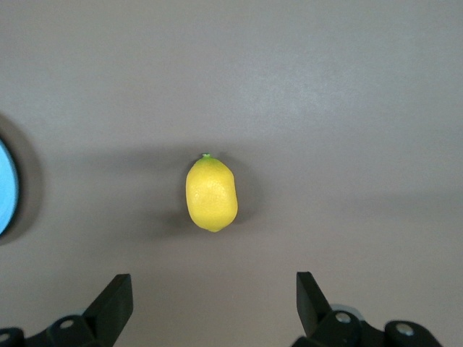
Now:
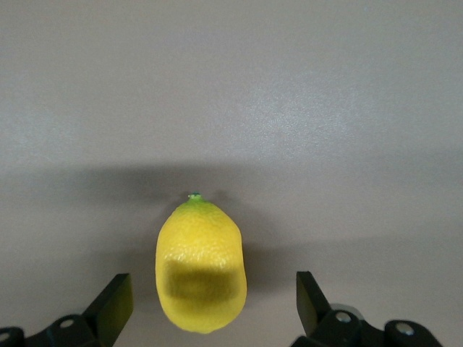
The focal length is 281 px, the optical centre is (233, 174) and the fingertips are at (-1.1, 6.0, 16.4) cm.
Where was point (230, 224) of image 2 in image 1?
[226, 169]
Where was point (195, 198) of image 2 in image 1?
[207, 156]
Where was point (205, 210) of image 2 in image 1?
[213, 162]
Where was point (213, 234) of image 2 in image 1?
[217, 174]
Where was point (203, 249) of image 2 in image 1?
[212, 182]
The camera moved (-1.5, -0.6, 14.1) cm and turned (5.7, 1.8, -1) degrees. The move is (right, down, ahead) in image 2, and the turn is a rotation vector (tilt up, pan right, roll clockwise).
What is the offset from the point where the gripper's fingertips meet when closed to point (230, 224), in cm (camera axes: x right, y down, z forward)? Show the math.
Match in image 1: (226, 169)
Lens distortion: small
With the camera's turn undone = (226, 169) rotated by (-5.7, -1.8, 1) degrees = (217, 197)
Disparity in y = 197 - 224 = -27 px
Pixels from centre = 197 - 174 = 23 px
Depth = (focal length * move down - pixels from centre * move ahead) / disparity = (281 * (-0.6) - 23 * 14.1) / (-27) = (-168.6 - 324.3) / (-27) = -492.9 / (-27) = 18.3 cm
Right of the camera = (x - centre x) * depth / focal length = (230 - 233) * 18.3 / 281 = -0.2 cm
Down from the camera = (y - centre y) * depth / focal length = (224 - 174) * 18.3 / 281 = 3.3 cm
From the fingertips = (right, down, depth) - fingertips = (-0.2, 3.3, 18.3) - (-1.1, 6.0, 16.4) = (0.9, -2.7, 1.9) cm
Between the fingers? no
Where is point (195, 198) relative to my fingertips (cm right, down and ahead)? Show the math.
Match in image 1: (207, 156)
Lens distortion: small
With the camera's turn undone = (207, 156) rotated by (-5.7, -1.8, 1) degrees = (198, 183)
Disparity in y = 183 - 198 = -15 px
Pixels from centre = 183 - 174 = 9 px
Depth = (focal length * move down - pixels from centre * move ahead) / disparity = (281 * (-0.6) - 9 * 14.1) / (-15) = (-168.6 - 126.9) / (-15) = -295.5 / (-15) = 19.7 cm
Right of the camera = (x - centre x) * depth / focal length = (195 - 233) * 19.7 / 281 = -2.7 cm
Down from the camera = (y - centre y) * depth / focal length = (198 - 174) * 19.7 / 281 = 1.7 cm
From the fingertips = (right, down, depth) - fingertips = (-2.7, 1.7, 19.7) - (-1.1, 6.0, 16.4) = (-1.6, -4.3, 3.3) cm
Between the fingers? no
